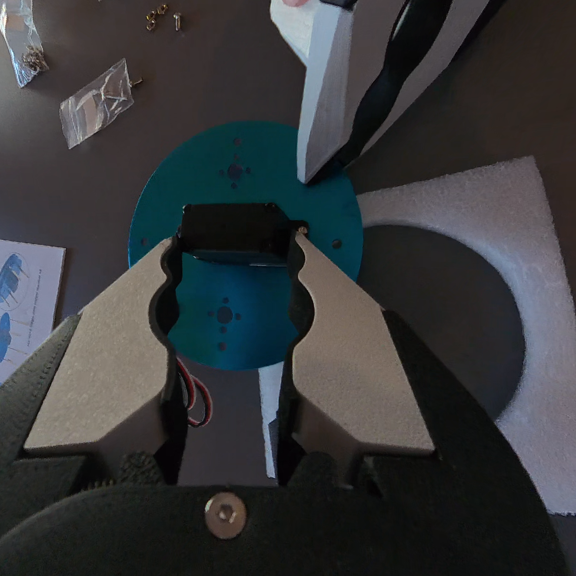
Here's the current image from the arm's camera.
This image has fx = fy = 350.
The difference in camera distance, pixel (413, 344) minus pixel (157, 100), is -12.2 cm.
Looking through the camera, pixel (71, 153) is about 23.4 cm away.
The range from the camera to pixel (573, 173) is 14.7 cm.
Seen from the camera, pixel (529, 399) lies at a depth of 14.0 cm.
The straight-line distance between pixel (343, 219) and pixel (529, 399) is 9.3 cm.
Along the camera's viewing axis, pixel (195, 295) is 16.3 cm out.
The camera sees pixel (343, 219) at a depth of 15.5 cm.
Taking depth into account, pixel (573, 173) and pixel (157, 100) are 21.5 cm apart.
